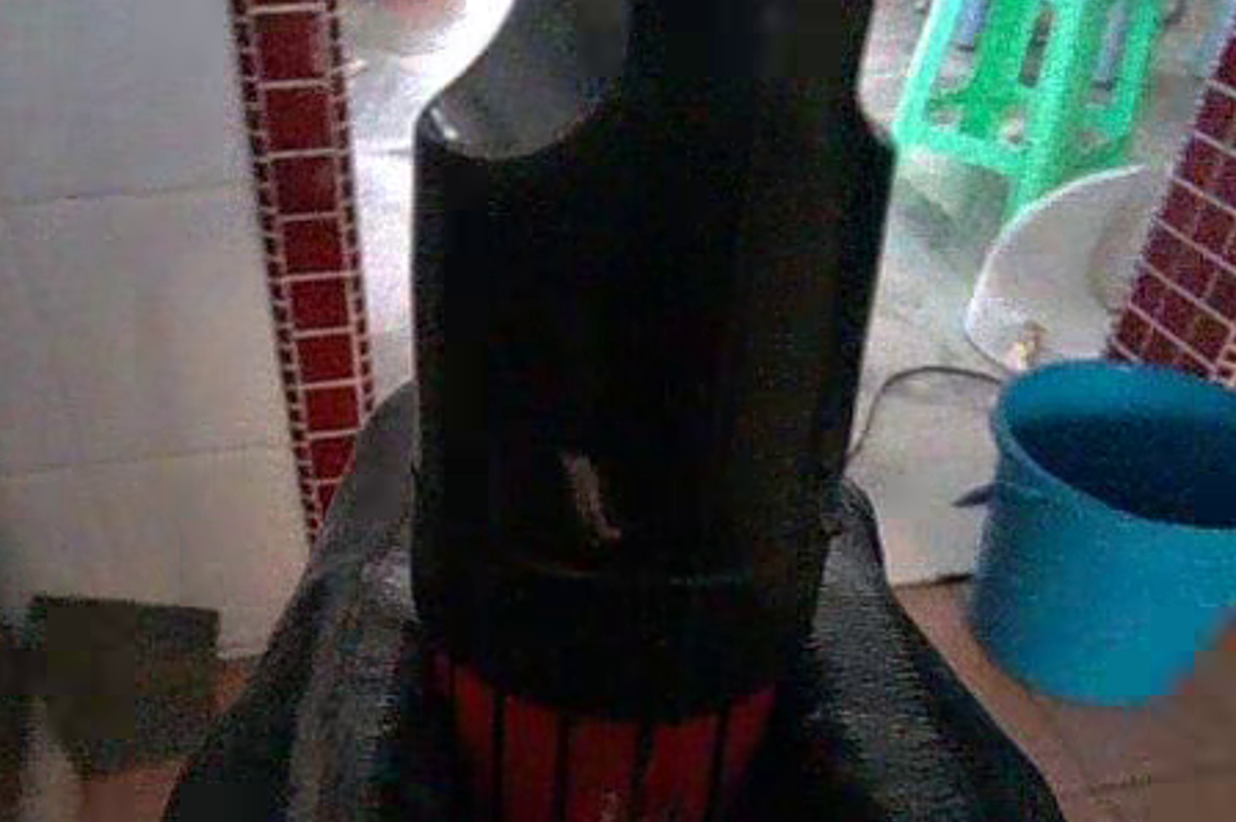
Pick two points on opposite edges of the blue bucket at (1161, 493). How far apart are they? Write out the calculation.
Actual size ≈ 28.2 cm
Opposite edges: (1136, 702), (1176, 373)
Apparent size = √((1176 − 1136)² + (702 − 373)²) = 331 px
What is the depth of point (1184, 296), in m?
1.05
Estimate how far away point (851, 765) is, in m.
0.06
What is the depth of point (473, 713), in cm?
6.4
